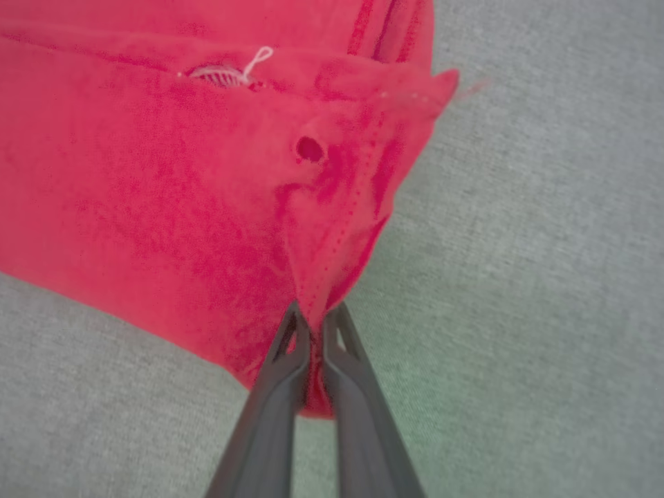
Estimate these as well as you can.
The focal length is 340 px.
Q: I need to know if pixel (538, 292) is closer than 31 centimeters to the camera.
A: Yes.
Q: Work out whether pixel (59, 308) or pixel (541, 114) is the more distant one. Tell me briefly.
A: Pixel (541, 114), it's more distant.
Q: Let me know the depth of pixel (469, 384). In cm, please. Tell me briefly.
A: About 13.1 centimeters from the camera.
